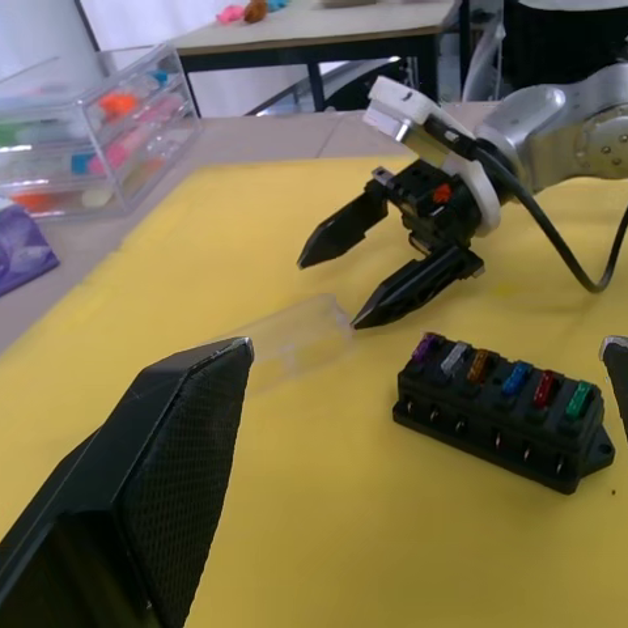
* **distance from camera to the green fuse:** 0.213 m
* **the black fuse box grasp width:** 0.047 m
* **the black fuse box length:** 0.101 m
